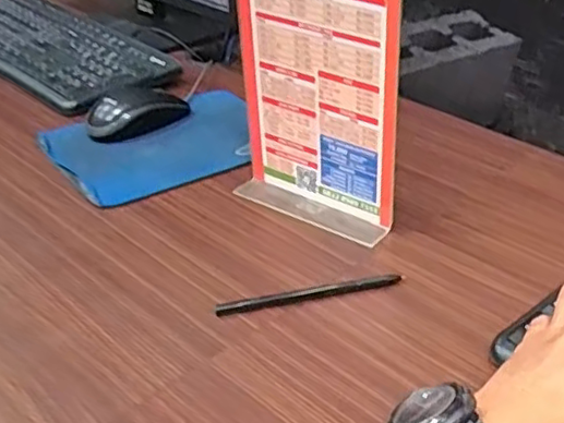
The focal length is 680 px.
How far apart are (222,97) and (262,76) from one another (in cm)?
21.3

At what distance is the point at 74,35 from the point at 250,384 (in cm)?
67.3

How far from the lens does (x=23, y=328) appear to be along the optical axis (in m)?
0.481

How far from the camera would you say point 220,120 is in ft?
2.496

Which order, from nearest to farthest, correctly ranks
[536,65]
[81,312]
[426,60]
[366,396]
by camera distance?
1. [366,396]
2. [81,312]
3. [536,65]
4. [426,60]

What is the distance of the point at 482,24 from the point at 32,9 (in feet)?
2.127

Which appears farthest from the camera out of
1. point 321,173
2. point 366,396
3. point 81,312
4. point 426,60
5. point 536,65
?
point 426,60

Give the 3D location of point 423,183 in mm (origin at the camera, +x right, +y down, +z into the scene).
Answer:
(135, -27, 631)

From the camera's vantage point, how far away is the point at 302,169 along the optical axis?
1.985ft

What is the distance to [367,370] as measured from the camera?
432 millimetres

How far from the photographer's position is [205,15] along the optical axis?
3.550 feet

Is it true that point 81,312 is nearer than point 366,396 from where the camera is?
No

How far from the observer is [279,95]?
58.3 cm

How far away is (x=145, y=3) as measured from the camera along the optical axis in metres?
1.035

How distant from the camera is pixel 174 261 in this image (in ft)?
1.780

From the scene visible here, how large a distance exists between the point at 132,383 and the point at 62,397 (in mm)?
39

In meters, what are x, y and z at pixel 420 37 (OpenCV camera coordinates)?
(0.166, -0.208, 0.798)

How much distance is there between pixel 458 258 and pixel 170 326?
0.748ft

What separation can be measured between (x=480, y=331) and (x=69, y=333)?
0.910 feet

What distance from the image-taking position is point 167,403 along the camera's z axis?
424mm

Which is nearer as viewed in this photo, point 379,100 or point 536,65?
point 379,100

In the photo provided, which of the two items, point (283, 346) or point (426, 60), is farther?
point (426, 60)

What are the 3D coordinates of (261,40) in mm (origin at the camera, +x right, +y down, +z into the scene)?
(-14, -139, 568)
